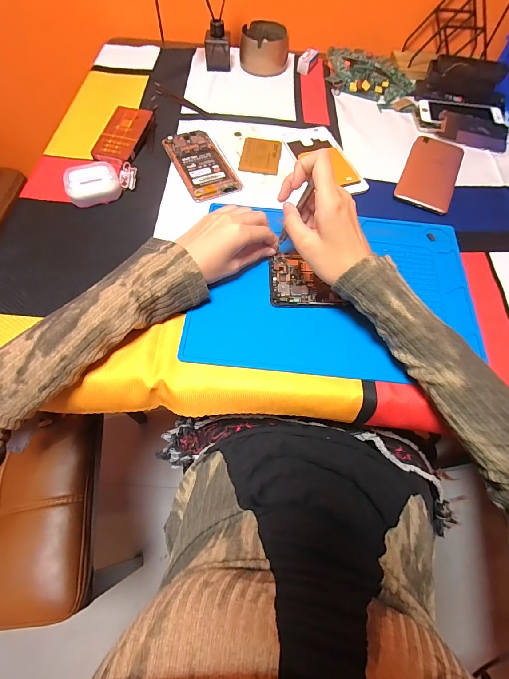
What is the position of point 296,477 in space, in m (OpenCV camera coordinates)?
(0.043, 0.144, 0.340)

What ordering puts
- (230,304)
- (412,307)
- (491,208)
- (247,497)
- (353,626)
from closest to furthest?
1. (353,626)
2. (412,307)
3. (247,497)
4. (230,304)
5. (491,208)

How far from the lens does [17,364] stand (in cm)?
27.6

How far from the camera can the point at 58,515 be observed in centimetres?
53.8

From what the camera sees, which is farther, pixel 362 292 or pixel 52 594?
pixel 52 594

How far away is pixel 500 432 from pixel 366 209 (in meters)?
0.313

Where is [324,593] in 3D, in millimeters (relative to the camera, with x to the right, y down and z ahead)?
(52, 188, 242)

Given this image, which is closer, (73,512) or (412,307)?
(412,307)

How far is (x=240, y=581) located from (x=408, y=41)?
891 millimetres

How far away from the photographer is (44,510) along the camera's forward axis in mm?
539

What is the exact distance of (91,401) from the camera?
33.2 centimetres

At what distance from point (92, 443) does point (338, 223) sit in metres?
0.568

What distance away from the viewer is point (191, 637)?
191mm

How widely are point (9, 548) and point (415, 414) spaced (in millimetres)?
627

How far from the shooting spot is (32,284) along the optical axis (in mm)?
372

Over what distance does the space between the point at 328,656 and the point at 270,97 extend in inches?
27.91

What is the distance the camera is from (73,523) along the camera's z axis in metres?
0.537

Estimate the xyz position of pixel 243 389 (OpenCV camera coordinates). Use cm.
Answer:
(-1.2, 5.1, 33.4)

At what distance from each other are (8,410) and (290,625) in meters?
0.268

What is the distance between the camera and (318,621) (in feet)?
0.694

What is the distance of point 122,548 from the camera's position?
854mm

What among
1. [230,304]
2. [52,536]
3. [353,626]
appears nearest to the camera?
[353,626]

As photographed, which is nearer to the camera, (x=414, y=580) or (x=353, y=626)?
(x=353, y=626)
